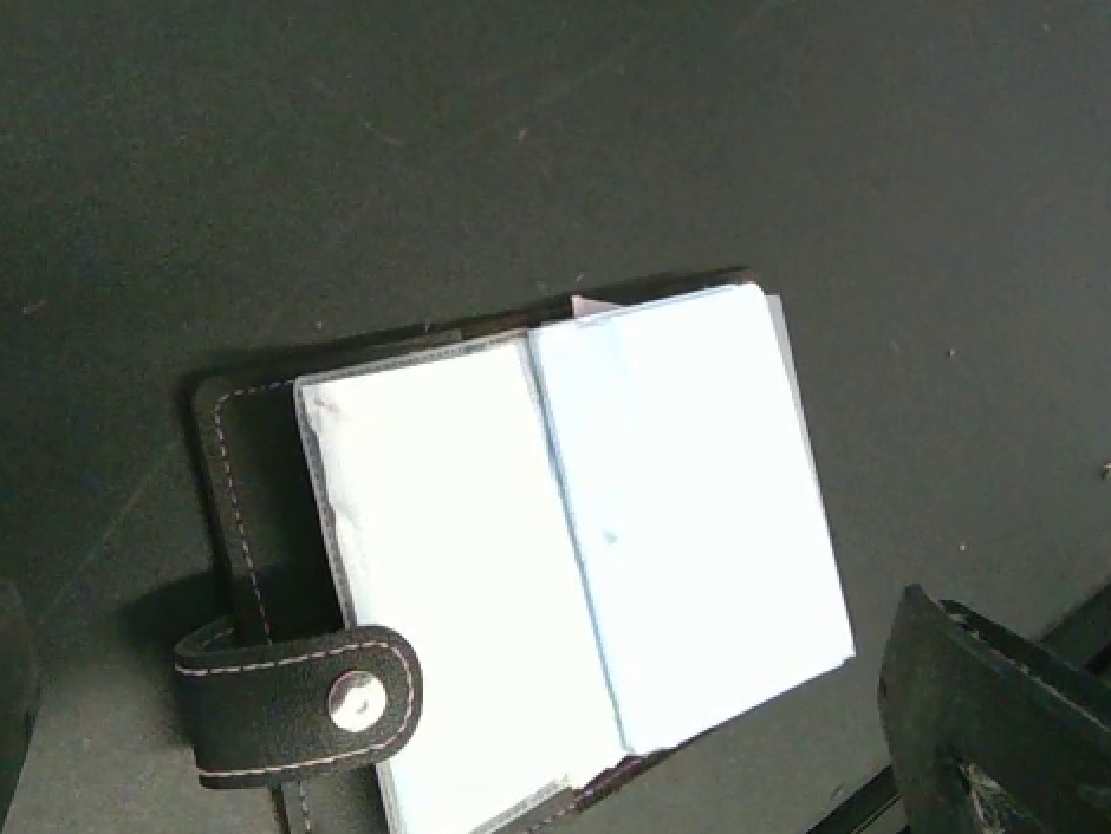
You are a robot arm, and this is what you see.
**which one closer to camera, the stitched black cover near (254,473) or the card holder?**
card holder

**Grasp planning: width of the strap in cm?**
2.1

**Along whichever side is longest, how long is the strap in cm?**
3.8

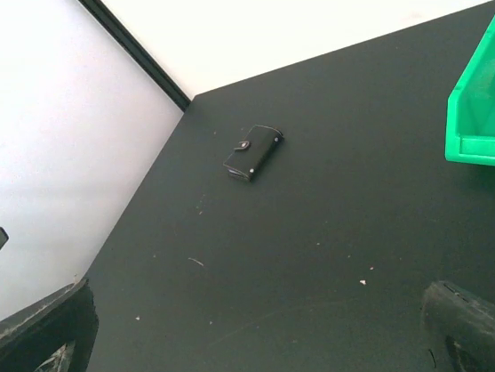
**Along whichever side is longest, how long is the black card holder near (251,152) in cm?**
11.3

